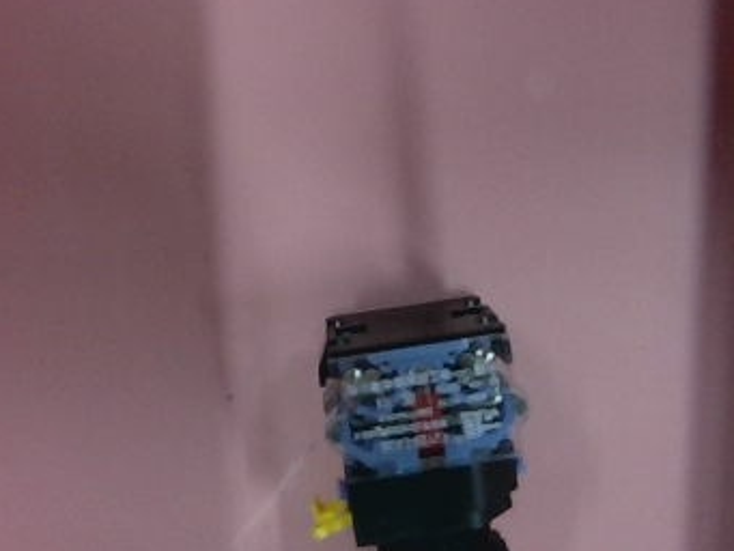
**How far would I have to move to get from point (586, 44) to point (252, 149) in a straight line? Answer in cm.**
6.8

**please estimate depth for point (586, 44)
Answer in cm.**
19.5

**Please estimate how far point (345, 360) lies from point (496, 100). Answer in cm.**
6.0

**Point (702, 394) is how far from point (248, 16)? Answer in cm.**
12.3

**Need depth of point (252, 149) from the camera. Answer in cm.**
19.5

